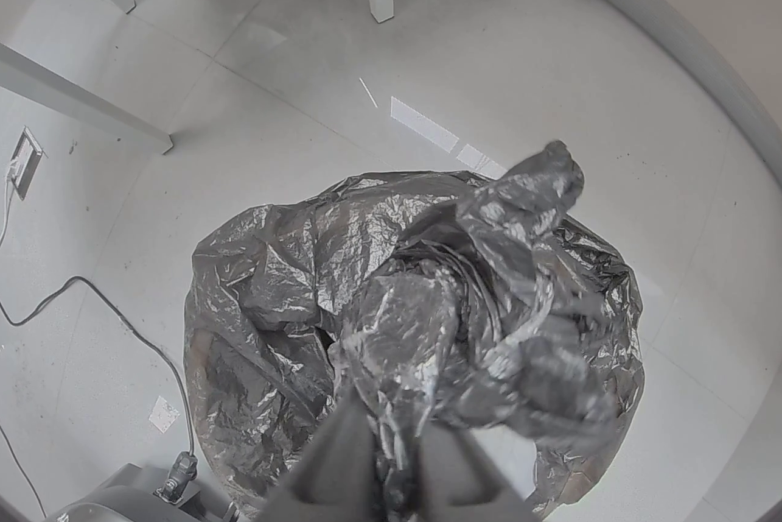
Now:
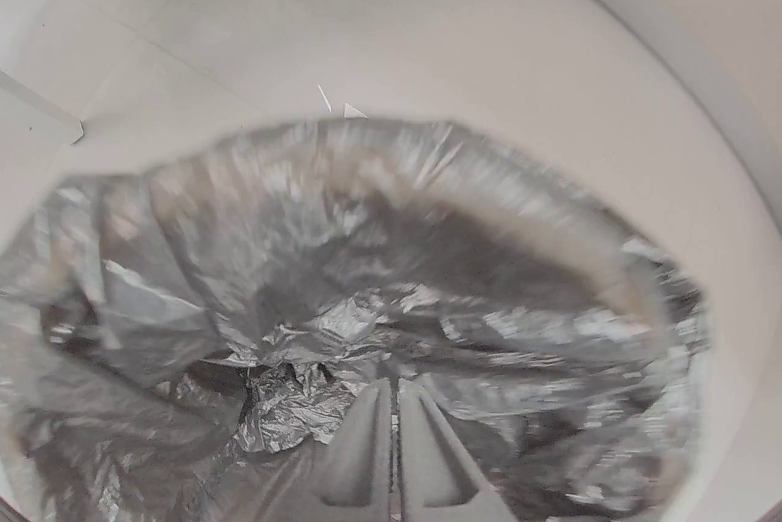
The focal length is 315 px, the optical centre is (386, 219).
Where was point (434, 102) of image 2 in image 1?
[470, 117]
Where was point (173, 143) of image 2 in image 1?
[254, 154]
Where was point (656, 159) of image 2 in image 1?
[672, 160]
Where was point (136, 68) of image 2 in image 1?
[214, 90]
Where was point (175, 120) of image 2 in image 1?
[254, 135]
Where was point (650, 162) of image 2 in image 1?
[666, 163]
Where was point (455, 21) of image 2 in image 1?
[487, 41]
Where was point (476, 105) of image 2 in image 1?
[506, 118]
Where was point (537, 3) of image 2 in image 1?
[562, 18]
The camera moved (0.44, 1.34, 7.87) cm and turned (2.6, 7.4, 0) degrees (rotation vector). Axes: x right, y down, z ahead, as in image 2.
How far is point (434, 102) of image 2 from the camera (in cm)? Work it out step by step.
Same point in image 1: (470, 117)
Lens distortion: small
With the camera's turn undone = (470, 117) rotated by (-2.6, -7.4, 0) degrees = (427, 135)
Shift in y = 135 - 102 = 33 px
Pixels from centre = 135 - 219 = -84 px
Depth = (focal length * move down - pixels from centre * move ahead) / shift = (315 * 1.34 - (-84) * 7.87) / 33 = (422.1 - (-661.08)) / 33 = 1083.18 / 33 = 32.8 cm
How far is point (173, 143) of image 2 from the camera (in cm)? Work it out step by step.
Same point in image 1: (254, 154)
Lens distortion: too large to triangulate
Depth by eye ~ 29.7 cm
